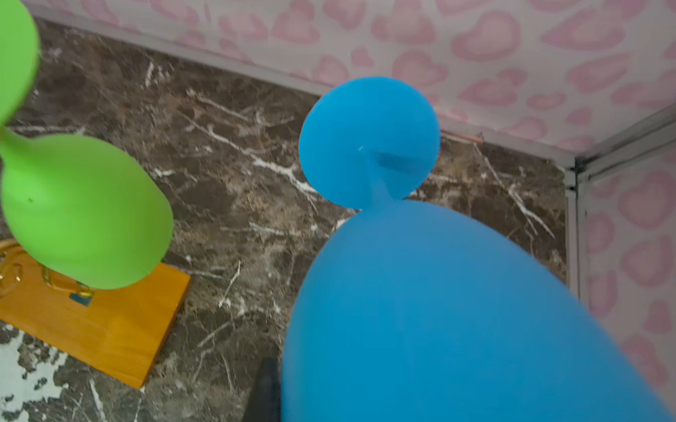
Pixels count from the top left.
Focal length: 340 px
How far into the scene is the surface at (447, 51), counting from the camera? 44.4 cm
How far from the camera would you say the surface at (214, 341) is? 39.0 cm
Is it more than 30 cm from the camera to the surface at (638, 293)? Yes
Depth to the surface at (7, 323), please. 34.4 cm
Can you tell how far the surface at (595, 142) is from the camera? 55.2 cm
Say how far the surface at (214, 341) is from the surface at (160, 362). 6.4 cm
